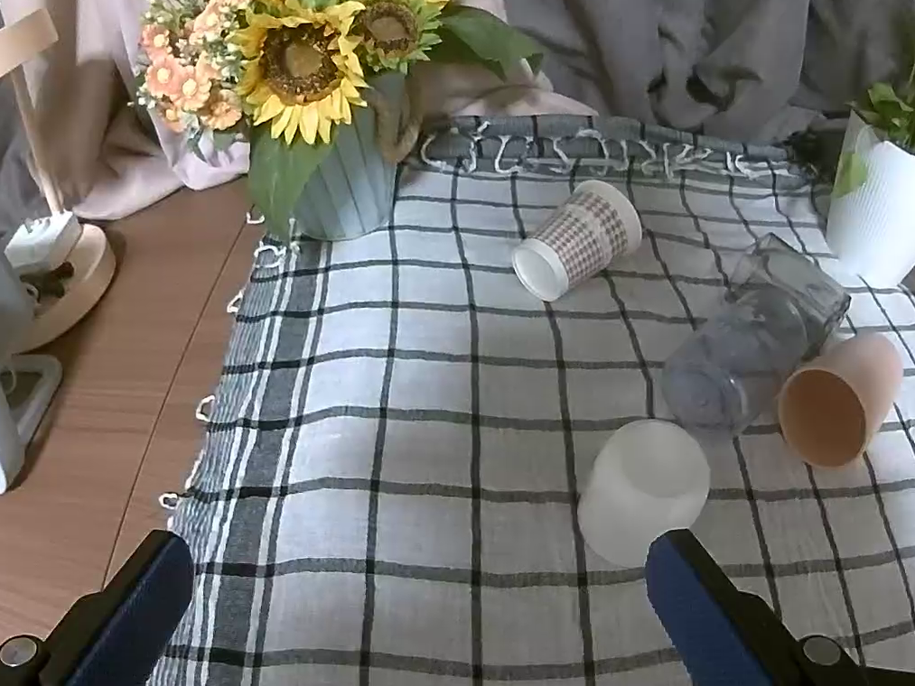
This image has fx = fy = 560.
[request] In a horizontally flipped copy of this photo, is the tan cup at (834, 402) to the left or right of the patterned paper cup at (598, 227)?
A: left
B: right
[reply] A
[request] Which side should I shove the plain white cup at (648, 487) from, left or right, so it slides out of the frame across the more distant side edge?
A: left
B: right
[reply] B
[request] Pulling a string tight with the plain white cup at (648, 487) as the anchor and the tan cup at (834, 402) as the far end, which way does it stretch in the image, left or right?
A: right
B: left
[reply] A
